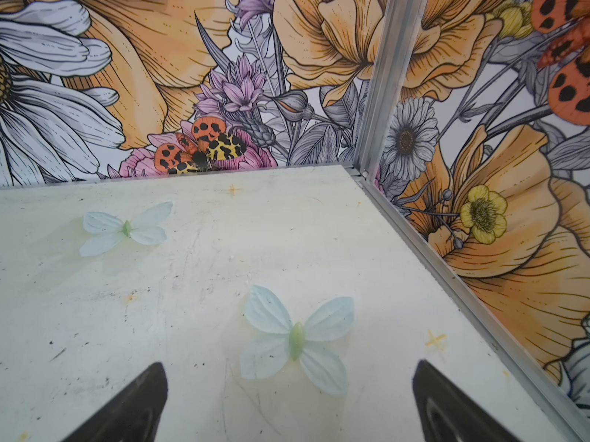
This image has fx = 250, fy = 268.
Report the depth value at the spot at (x=555, y=230). The depth is 23.8cm.
If you measured straight from the spot at (x=383, y=183) to the spot at (x=468, y=354) with a ruler, what would you get? Looks like 32.6cm.
What distance separates the spot at (x=319, y=79) from the camera? I'd say 41.5cm.
Tell me: the spot at (x=383, y=183) or the spot at (x=290, y=203), which is nearer the camera? The spot at (x=290, y=203) is closer to the camera.
